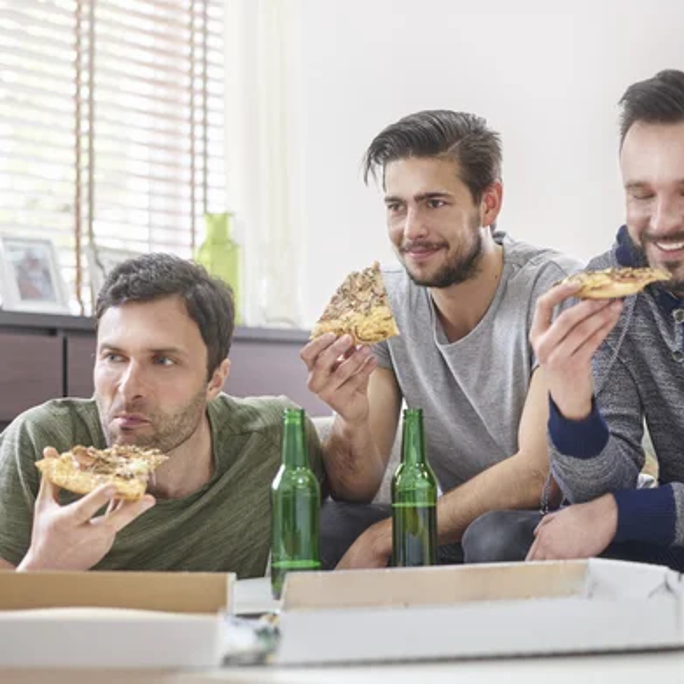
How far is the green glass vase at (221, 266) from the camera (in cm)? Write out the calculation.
Edge pixels: (206, 213), (240, 322)
Actual size ≈ 34.9 cm
Size in pixels = sqrt((240 - 206)^2 + (322 - 213)^2) = 114 px
Focal length ≈ 1260 px
Distance from the camera = focal length * actual size / size in pixels = 1260 * 34.9 / 114 = 385.7 cm
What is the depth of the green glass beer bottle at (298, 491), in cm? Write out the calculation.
Edge pixels: (294, 407), (294, 571)
Actual size ≈ 25.2 cm
Size in pixels = 571 - 407 = 164 px
Distance from the camera = focal length * actual size / size in pixels = 1260 * 25.2 / 164 = 193.6 cm
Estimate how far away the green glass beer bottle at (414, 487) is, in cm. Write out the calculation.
Edge pixels: (414, 408), (414, 566)
Actual size ≈ 25.4 cm
Size in pixels = 566 - 408 = 158 px
Distance from the camera = focal length * actual size / size in pixels = 1260 * 25.4 / 158 = 202.6 cm
